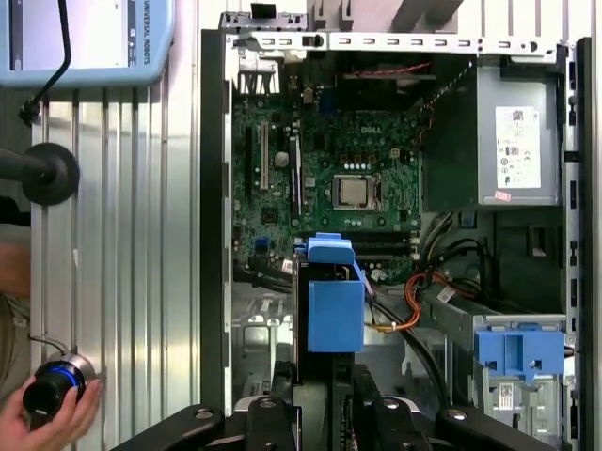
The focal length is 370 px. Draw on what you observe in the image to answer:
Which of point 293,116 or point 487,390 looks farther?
point 293,116

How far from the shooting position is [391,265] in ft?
1.603

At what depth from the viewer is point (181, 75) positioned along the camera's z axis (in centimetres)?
50.0

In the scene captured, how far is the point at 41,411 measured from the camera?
1.431ft

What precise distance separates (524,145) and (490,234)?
0.180m

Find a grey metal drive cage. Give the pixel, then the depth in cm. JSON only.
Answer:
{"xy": [532, 398], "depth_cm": 34.5}

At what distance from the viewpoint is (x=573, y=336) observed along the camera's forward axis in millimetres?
344

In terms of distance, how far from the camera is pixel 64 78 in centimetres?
46.5

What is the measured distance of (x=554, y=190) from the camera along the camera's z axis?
13.85 inches

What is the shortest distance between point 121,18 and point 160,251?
0.987ft

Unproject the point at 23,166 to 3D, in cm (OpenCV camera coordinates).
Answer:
(-32.5, -7.4, 42.9)

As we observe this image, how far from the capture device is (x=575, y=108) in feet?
1.130

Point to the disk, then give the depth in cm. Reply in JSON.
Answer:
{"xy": [334, 316], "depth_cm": 13.2}

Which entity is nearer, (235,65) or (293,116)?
(235,65)

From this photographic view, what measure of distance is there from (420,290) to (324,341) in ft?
1.220

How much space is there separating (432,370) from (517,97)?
284 millimetres

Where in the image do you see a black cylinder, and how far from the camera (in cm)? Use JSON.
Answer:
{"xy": [57, 386], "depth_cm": 44.8}

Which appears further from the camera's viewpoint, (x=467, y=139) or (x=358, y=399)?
(x=467, y=139)

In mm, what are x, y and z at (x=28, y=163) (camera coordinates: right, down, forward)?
(-324, -80, 437)

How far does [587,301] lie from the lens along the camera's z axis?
342 millimetres
